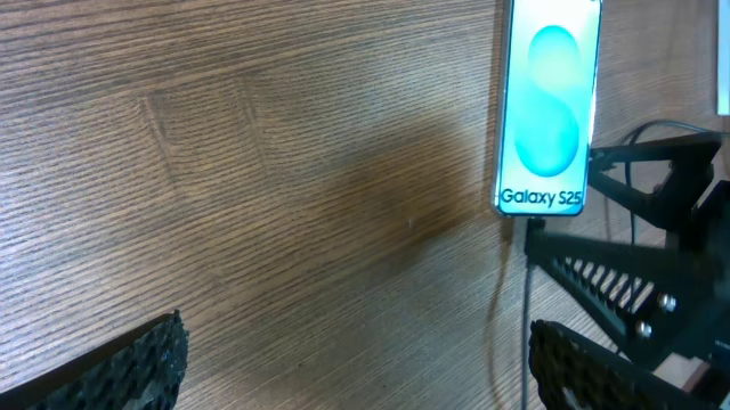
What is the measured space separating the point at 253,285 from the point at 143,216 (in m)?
0.052

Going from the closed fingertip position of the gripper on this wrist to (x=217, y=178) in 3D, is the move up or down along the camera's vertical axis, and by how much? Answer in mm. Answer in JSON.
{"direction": "up", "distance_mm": 45}

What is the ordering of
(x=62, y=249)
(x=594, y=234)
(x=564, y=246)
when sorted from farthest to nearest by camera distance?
(x=594, y=234) > (x=564, y=246) > (x=62, y=249)

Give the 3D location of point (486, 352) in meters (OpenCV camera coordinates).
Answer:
(0.080, 0.097, 0.244)

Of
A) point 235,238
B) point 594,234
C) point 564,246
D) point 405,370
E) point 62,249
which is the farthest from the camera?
point 594,234

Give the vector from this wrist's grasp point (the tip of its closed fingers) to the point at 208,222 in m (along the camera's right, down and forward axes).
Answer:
(-0.063, -0.027, 0.055)

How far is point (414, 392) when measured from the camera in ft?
0.709

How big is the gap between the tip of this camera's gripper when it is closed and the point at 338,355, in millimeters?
102

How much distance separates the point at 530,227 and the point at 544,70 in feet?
0.335

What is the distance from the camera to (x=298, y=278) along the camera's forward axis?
173 mm

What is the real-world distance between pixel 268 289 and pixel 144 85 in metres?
0.095

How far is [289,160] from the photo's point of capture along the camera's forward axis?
0.165 m

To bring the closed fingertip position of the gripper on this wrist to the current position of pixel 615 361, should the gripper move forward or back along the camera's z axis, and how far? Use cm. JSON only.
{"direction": "back", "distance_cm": 2.4}

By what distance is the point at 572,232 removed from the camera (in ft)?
0.922

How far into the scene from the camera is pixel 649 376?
2.58 inches

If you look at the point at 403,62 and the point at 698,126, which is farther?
the point at 698,126

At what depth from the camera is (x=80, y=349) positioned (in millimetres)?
133

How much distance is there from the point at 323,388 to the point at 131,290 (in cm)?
10.1

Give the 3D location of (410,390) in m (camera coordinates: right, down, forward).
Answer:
(0.026, 0.107, 0.214)

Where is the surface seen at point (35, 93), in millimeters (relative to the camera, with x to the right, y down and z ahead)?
(-108, -37, 120)

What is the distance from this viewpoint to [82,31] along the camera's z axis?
12.5cm

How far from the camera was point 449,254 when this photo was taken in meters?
0.219

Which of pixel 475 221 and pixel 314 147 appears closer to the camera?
pixel 314 147

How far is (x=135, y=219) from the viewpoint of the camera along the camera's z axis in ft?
0.452

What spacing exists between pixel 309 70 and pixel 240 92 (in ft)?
0.109

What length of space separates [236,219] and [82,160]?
0.187 ft
